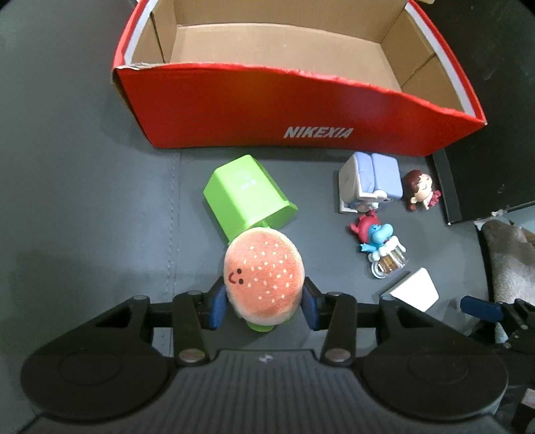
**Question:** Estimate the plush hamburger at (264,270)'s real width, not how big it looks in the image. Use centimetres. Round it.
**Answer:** 4 centimetres.

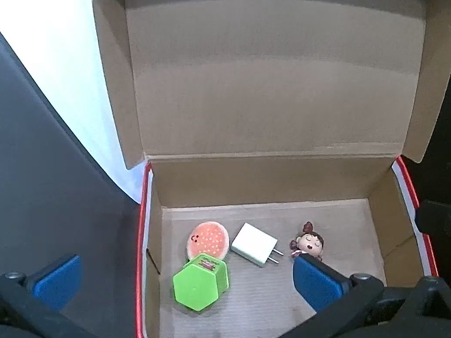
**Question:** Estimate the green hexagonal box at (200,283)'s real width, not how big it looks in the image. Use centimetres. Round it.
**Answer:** 6 centimetres.

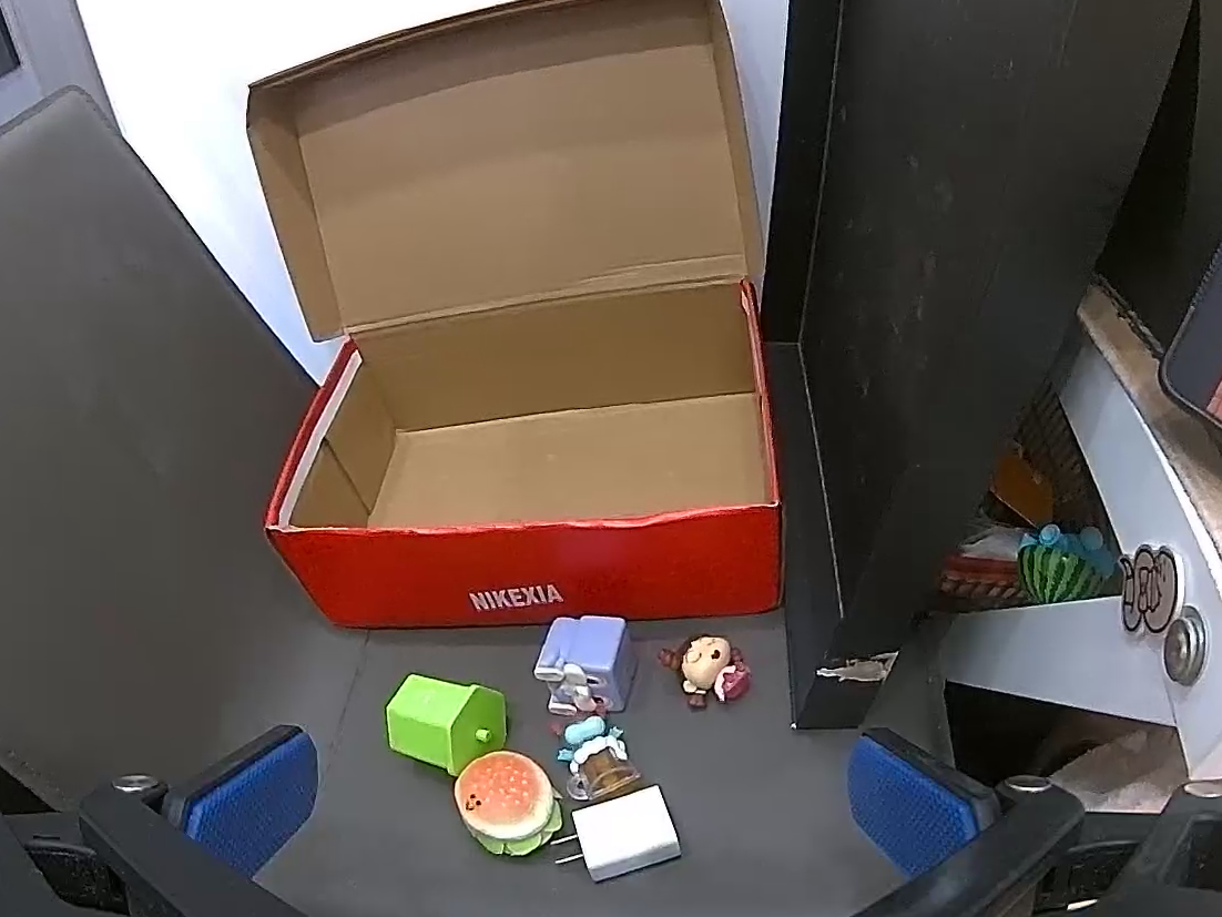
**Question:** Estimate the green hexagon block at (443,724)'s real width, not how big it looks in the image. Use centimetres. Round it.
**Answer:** 5 centimetres.

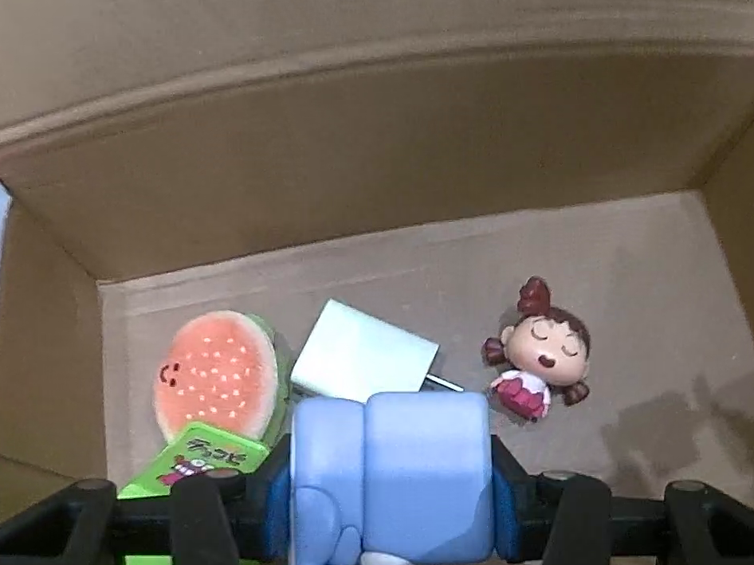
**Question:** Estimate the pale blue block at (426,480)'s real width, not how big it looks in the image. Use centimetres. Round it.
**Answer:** 3 centimetres.

